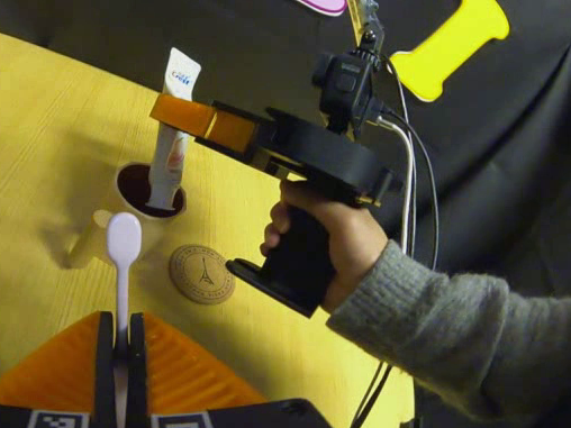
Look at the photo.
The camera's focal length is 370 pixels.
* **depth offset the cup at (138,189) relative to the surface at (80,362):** 10.3 in
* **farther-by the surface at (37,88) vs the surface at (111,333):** 12.5 in
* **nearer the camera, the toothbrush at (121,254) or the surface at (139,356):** The surface at (139,356)
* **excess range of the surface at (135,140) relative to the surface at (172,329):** 14.8 in
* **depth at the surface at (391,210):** 40.9 in
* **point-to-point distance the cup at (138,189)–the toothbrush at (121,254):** 9.5 in
